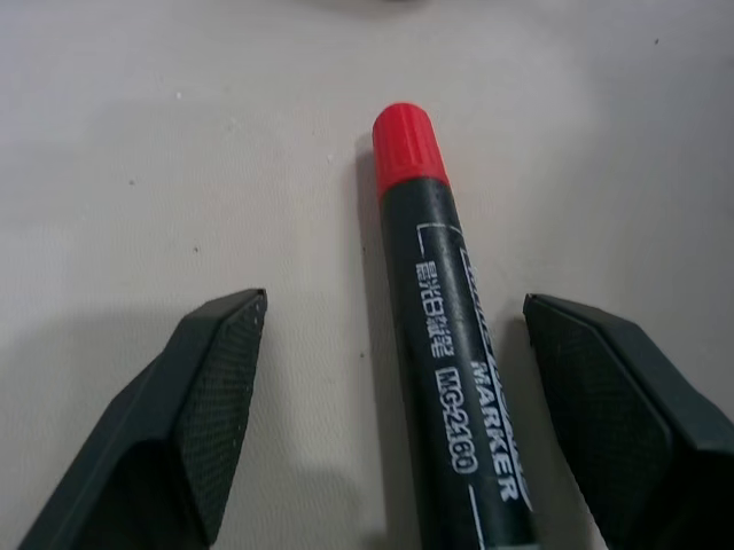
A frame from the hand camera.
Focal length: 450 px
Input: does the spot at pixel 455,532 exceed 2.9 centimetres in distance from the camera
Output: yes
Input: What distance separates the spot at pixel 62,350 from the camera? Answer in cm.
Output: around 10.0 centimetres
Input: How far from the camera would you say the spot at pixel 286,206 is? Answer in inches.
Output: around 4.7 inches
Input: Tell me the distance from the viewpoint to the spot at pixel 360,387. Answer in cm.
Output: around 9.5 centimetres
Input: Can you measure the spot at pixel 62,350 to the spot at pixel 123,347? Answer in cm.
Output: around 1.3 centimetres
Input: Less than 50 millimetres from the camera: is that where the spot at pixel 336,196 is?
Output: no
